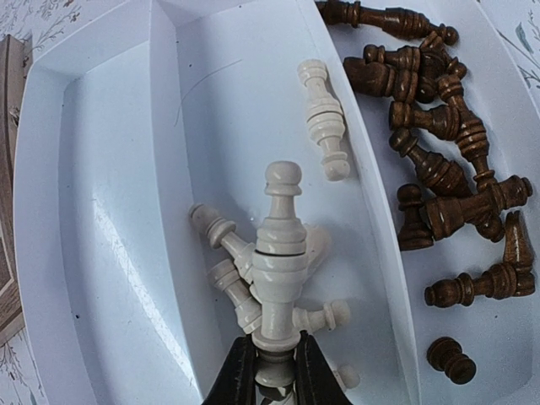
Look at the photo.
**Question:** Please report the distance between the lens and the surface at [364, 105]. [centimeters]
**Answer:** Depth: 12.7 cm.

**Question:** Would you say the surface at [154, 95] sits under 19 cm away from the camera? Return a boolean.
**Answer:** true

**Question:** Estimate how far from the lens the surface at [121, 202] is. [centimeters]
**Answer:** Close to 14.3 cm.

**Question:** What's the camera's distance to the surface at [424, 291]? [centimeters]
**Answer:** Its depth is about 10.7 cm.

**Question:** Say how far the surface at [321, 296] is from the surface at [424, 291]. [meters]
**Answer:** Just about 0.046 m.

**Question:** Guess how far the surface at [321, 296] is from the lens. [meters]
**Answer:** Close to 0.118 m.

